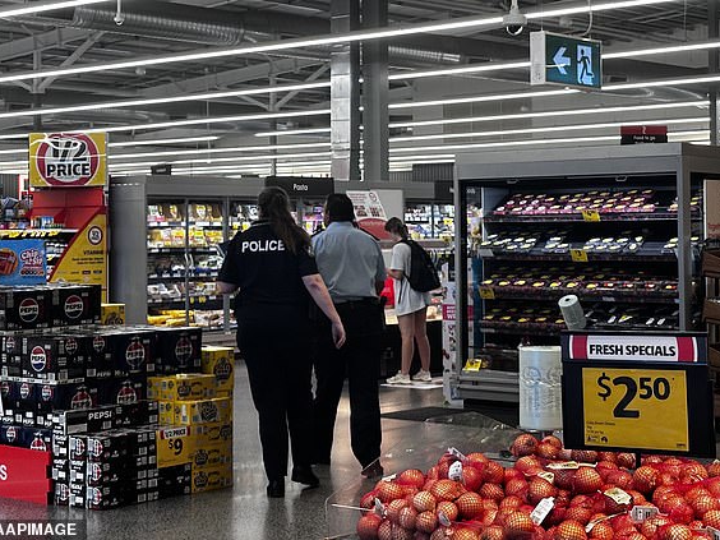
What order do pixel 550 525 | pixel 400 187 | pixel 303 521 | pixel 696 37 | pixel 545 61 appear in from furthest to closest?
pixel 696 37 → pixel 400 187 → pixel 545 61 → pixel 303 521 → pixel 550 525

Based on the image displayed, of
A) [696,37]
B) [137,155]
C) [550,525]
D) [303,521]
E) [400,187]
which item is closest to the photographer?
[550,525]

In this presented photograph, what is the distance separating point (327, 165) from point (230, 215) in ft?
72.4

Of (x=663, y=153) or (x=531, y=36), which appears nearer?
(x=663, y=153)

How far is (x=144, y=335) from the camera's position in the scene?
22.8ft

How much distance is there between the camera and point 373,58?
646 inches

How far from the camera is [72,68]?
1477 centimetres

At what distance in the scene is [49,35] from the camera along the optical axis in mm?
19472

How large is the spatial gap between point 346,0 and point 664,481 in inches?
497

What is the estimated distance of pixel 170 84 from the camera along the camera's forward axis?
25460mm

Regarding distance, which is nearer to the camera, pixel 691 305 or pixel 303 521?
pixel 303 521

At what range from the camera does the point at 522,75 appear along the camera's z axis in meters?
23.9

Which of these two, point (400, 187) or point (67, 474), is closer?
point (67, 474)

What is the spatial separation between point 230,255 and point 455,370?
2.60 metres

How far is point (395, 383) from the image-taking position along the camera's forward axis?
38.6 feet

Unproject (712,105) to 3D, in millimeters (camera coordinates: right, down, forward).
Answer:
(6384, -2979, 22464)

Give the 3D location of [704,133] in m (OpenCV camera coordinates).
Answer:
(7.10, -2.82, 25.63)

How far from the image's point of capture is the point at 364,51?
54.2 ft

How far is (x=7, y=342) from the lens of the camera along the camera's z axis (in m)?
6.80

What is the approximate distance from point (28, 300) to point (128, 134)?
26836 millimetres

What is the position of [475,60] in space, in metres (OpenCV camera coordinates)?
(2.18, -3.95, 23.52)

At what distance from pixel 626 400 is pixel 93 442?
3.46m

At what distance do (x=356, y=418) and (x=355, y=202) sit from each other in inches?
239
